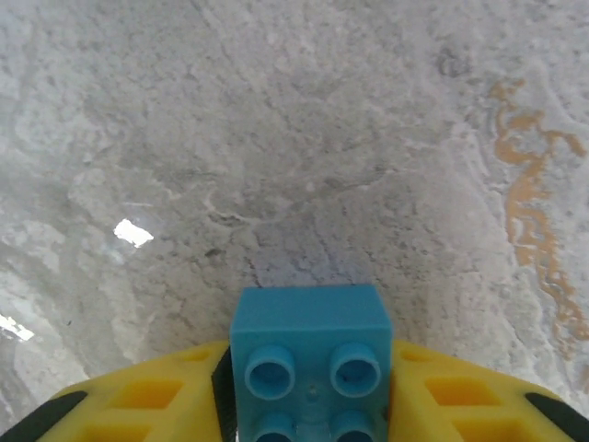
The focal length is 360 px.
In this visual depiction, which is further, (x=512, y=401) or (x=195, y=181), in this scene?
(x=195, y=181)

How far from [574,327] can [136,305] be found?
0.367 ft

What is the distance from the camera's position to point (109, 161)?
7.9cm

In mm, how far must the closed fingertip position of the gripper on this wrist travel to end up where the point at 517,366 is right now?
57

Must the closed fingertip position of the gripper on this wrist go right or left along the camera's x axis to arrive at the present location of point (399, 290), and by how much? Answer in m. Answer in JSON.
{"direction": "right", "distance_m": 0.024}

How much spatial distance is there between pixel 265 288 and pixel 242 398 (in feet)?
0.08

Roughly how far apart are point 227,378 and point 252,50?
0.07 m

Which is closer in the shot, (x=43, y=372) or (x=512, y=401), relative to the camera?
(x=512, y=401)

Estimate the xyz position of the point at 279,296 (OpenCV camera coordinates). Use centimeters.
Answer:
(-0.5, 1.7, 8.3)

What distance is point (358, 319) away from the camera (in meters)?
0.07

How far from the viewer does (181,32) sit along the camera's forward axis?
0.07 meters

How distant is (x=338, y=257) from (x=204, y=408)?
4.2 centimetres

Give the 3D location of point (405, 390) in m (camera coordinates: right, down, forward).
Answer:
(0.019, 0.030, 0.064)

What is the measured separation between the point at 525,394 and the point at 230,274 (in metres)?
0.06

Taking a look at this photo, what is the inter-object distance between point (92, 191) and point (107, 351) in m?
0.04

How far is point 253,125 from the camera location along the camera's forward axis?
7.8cm

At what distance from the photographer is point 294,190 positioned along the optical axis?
82 millimetres

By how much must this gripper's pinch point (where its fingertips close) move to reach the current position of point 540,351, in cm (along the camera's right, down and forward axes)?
(6.3, -0.1, 0.1)

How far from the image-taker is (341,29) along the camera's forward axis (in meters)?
0.07

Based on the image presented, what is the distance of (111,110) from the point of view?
0.252 ft

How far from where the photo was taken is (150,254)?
0.09 m

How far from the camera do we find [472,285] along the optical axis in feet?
0.29

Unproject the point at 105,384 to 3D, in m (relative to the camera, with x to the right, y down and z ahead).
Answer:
(-0.035, 0.030, 0.065)
